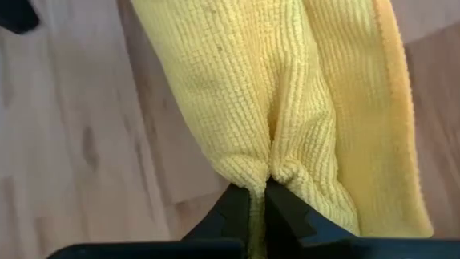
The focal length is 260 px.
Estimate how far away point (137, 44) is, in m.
0.16
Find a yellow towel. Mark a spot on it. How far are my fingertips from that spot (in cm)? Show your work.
Where the fingertips would meet: at (253, 188), depth ≈ 10.9 cm
Yellow towel: at (291, 103), depth ≈ 9.7 cm
Forward = object depth − fingertip depth = 9.7 − 10.9 = -1.2 cm
Right of the fingertips ≈ 1.3 cm
Down from the fingertips ≈ -3.3 cm
Straight-line distance = √(forward² + right² + down²) = √((-1.2)² + 1.3² + (-3.3)²) = 3.7 cm
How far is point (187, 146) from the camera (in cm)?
14.1
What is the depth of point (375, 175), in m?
0.09
